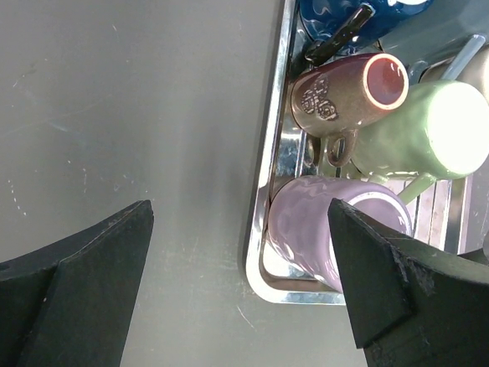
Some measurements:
the lilac mug at column 298, row 226/the metal tray at column 291, row 155 closer to jaws:
the lilac mug
the green mug at column 436, row 138 forward offset from the gripper tips along the approach axis:
0.095 m
the green mug at column 436, row 138 offset left or right of the gripper:
right 0.150 m
